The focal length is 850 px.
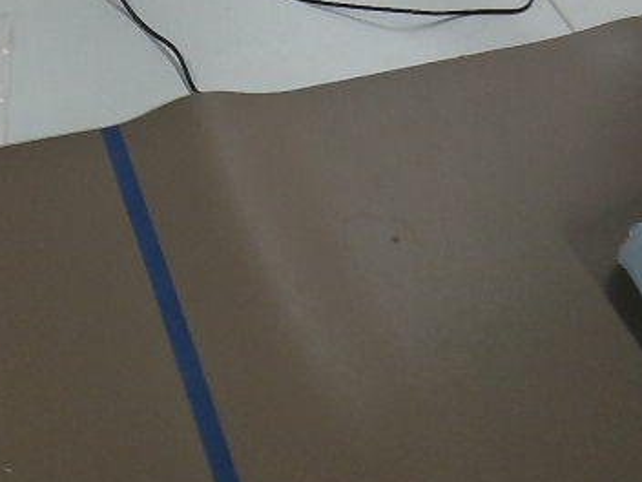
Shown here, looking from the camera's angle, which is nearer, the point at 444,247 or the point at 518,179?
the point at 444,247

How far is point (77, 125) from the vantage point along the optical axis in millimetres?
594

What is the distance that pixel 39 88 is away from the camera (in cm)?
61.0

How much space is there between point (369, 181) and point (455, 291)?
78mm

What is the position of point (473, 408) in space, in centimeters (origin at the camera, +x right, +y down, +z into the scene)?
(7.0, 7.6, 38.6)

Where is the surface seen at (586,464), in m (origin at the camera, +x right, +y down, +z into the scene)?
(0.118, 0.100, 0.376)

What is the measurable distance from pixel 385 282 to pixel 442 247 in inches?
1.54

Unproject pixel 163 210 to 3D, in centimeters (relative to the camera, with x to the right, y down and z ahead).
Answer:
(-8.0, -1.5, 42.9)

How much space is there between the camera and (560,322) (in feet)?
1.381

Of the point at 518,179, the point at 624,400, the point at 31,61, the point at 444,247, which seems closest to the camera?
the point at 624,400

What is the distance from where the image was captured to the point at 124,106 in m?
0.610

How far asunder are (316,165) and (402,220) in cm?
5.6

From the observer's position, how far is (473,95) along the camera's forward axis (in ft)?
1.667

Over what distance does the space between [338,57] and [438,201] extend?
0.821ft

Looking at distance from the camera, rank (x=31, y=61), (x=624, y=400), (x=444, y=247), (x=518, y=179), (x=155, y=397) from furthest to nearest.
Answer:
(x=31, y=61) → (x=518, y=179) → (x=444, y=247) → (x=624, y=400) → (x=155, y=397)

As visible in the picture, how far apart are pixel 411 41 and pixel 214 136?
28.8 centimetres

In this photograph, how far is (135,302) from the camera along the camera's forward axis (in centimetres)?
39.6

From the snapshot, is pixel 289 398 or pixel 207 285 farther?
pixel 207 285

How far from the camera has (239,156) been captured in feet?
1.494

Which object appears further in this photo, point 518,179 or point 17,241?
point 518,179

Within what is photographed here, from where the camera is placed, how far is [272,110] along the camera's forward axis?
0.478 m

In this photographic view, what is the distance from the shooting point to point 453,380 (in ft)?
1.289

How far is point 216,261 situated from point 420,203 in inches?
4.54
